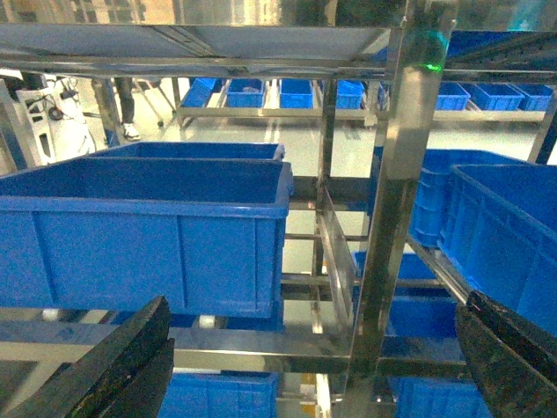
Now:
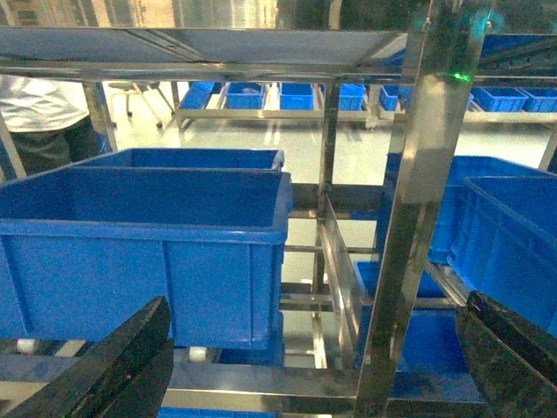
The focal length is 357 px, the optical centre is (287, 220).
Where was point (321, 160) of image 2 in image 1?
[320, 155]
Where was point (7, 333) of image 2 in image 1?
[34, 301]
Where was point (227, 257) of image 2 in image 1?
[234, 231]
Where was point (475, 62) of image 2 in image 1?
[443, 54]
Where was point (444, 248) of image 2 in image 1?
[435, 233]
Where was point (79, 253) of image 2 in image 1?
[101, 228]
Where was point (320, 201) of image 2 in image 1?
[319, 193]
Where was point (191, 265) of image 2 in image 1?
[202, 238]
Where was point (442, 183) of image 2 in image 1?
[420, 161]
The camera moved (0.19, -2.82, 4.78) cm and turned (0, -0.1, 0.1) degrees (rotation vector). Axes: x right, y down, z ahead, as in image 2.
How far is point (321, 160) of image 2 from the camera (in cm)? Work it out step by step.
Match in image 1: (320, 155)
Lens distortion: small
Without the rotation = (320, 155) rotated by (0, 0.1, -0.1) degrees = (321, 155)
Parallax in y = 155 - 160 = -5 px, too small to triangulate
Estimated depth ≈ 103.6 cm
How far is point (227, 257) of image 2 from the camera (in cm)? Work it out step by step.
Match in image 1: (234, 231)
Lens distortion: small
Without the rotation = (234, 231) rotated by (0, 0.1, -0.1) degrees = (235, 231)
Parallax in y = 231 - 257 = -26 px
Pixels from centre = 231 - 220 = 11 px
Depth = (focal length · move down - pixels from centre · move ahead) / parallax = (357 · (-2.82) - 11 · 4.78) / (-26) = (-1006.74 - 52.58) / (-26) = -1059.32 / (-26) = 40.7 cm
